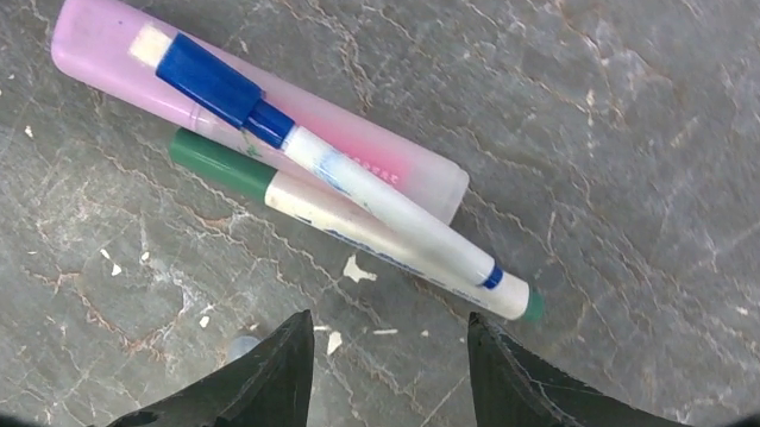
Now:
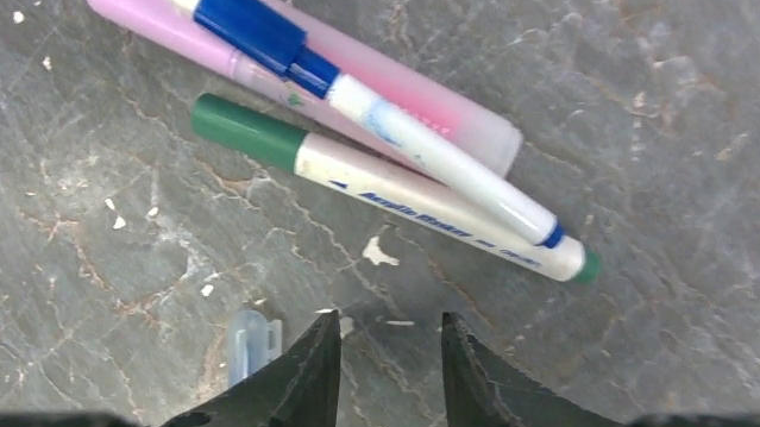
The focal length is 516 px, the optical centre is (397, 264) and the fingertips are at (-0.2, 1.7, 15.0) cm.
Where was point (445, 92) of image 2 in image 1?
[392, 136]
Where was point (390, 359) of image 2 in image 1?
[380, 365]
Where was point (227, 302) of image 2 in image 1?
[224, 330]
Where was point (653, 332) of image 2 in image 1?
[624, 314]
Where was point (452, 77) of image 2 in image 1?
[407, 99]
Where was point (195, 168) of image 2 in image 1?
[178, 212]
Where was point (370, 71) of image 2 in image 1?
[321, 121]
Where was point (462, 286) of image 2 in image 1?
[438, 292]
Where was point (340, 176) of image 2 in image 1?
[305, 214]
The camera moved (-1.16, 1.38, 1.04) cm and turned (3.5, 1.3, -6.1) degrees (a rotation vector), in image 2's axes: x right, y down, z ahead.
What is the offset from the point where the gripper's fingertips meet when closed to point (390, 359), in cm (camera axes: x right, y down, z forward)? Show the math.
Match in image 1: (380, 365)
Lens distortion: small
Without the rotation = (380, 365) rotated by (-3.5, -1.3, 6.1) degrees = (355, 395)
Shift in y = 395 - 359 = 36 px
Pixels from centre = 395 - 264 = 131 px
Depth = (focal length * move down - pixels from centre * move ahead) / shift = (516 * 1.38 - 131 * 1.04) / 36 = (712.08 - 136.24) / 36 = 575.84 / 36 = 16.0 cm
Right of the camera = (x - centre x) * depth / focal length = (390 - 397) * 16.0 / 516 = -0.2 cm
Down from the camera = (y - centre y) * depth / focal length = (359 - 264) * 16.0 / 516 = 2.9 cm
From the fingertips = (right, down, depth) - fingertips = (-0.2, 2.9, 16.0) - (-0.2, 1.7, 15.0) = (0.0, 1.2, 1.0) cm
Is that point where the fingertips would close? maybe
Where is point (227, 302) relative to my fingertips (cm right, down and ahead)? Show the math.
Match in image 1: (224, 330)
Lens distortion: small
Without the rotation = (224, 330) rotated by (-3.5, -1.3, 6.1) degrees = (201, 343)
Shift in y = 343 - 302 = 41 px
Pixels from centre = 343 - 264 = 79 px
Depth = (focal length * move down - pixels from centre * move ahead) / shift = (516 * 1.38 - 79 * 1.04) / 41 = (712.08 - 82.16) / 41 = 629.92 / 41 = 15.4 cm
Right of the camera = (x - centre x) * depth / focal length = (227 - 397) * 15.4 / 516 = -5.1 cm
Down from the camera = (y - centre y) * depth / focal length = (302 - 264) * 15.4 / 516 = 1.1 cm
From the fingertips = (right, down, depth) - fingertips = (-5.1, 1.1, 15.4) - (-0.2, 1.7, 15.0) = (-4.9, -0.6, 0.4) cm
Is that point where the fingertips would close? maybe
